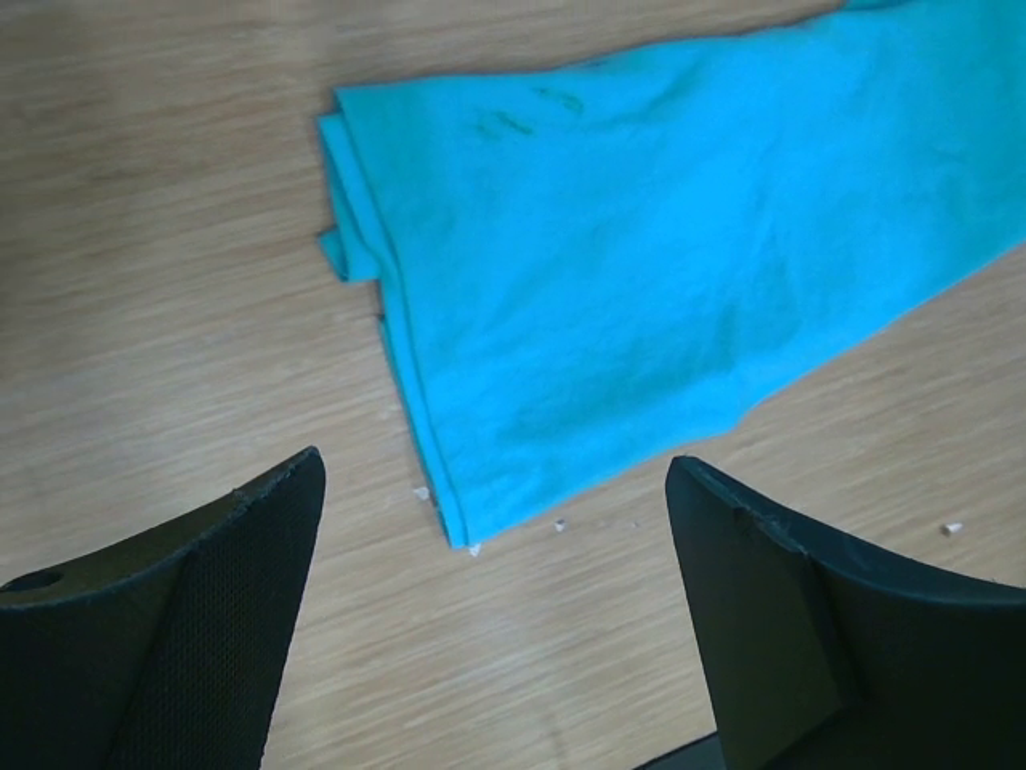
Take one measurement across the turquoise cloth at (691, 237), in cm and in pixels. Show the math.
True size: about 18.4 cm
Edge pixels: (660, 45), (723, 430)
Size in the image = sqrt((723 - 660)^2 + (430 - 45)^2) = 390 px
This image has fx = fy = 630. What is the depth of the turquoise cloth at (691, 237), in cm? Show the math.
Distance = focal length * true size / size in the image = 630 * 18.4 / 390 = 29.7 cm
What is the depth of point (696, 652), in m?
0.40
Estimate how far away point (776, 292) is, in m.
0.31
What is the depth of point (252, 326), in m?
0.26
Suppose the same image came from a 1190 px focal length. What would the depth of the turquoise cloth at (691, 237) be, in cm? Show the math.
Distance = focal length * true size / size in the image = 1190 * 18.4 / 390 = 56.1 cm
